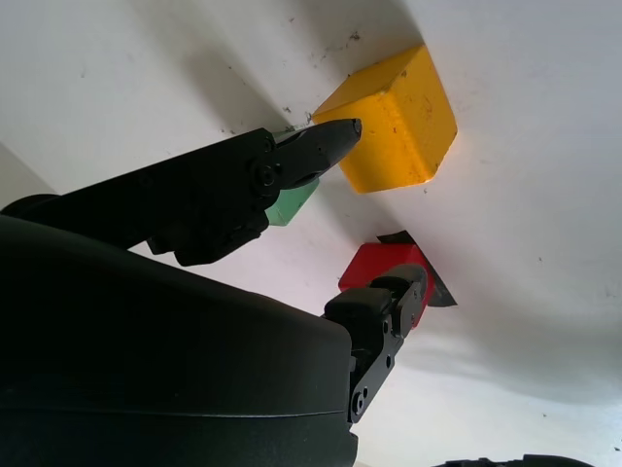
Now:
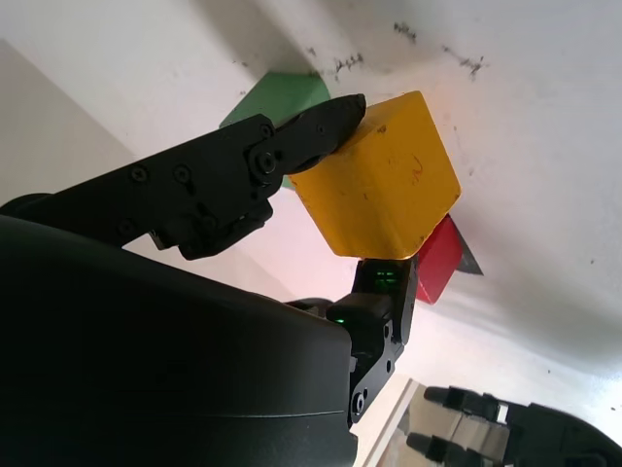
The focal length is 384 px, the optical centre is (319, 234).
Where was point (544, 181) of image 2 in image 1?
[482, 188]
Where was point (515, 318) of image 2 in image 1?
[495, 353]
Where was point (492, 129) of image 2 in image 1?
hidden
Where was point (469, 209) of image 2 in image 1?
[430, 234]
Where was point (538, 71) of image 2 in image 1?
[454, 93]
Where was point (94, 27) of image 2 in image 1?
[101, 123]
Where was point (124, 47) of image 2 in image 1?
[126, 136]
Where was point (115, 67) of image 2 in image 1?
[113, 158]
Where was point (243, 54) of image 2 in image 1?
[230, 123]
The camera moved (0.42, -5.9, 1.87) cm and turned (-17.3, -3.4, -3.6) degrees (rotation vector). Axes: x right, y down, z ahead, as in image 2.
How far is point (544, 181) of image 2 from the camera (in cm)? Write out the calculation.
Match in image 1: (482, 188)
Lens distortion: small
With the camera's turn undone = (482, 188) rotated by (17.3, 3.4, 3.6) degrees = (532, 72)
Parallax in y = 72 − 181 = -109 px
Pixels from centre = 72 − 234 = -162 px
Depth = (focal length × move down − pixels from centre × move ahead) ÷ parallax = (384 × (-5.9) − (-162) × 1.87) ÷ (-109) = (-2265.6 − (-302.94)) ÷ (-109) = -1962.66 ÷ (-109) = 18.0 cm
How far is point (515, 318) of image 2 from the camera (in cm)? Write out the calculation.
Match in image 1: (495, 353)
Lens distortion: small
With the camera's turn undone = (495, 353) rotated by (17.3, 3.4, 3.6) degrees = (510, 246)
Parallax in y = 246 − 318 = -72 px
Pixels from centre = 246 − 234 = 12 px
Depth = (focal length × move down − pixels from centre × move ahead) ÷ parallax = (384 × (-5.9) − 12 × 1.87) ÷ (-72) = (-2265.6 − 22.44) ÷ (-72) = -2288.04 ÷ (-72) = 31.8 cm
